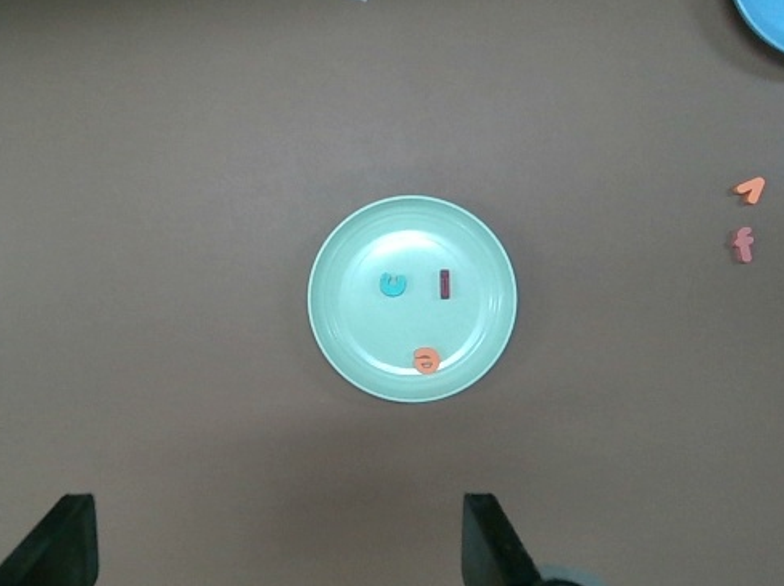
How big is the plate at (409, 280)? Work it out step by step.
Real size ≈ 19.5 cm
Edges: (308, 298), (515, 298)
Size in pixels = 515 − 308 = 207 px
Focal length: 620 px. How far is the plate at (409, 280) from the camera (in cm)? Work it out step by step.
Depth = focal length × real size ÷ size in pixels = 620 × 19.5 ÷ 207 = 58.4 cm
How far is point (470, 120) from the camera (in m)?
0.61
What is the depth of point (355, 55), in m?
0.61
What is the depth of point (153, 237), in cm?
63.3
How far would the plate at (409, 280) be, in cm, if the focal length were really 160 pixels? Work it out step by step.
Depth = focal length × real size ÷ size in pixels = 160 × 19.5 ÷ 207 = 15.1 cm
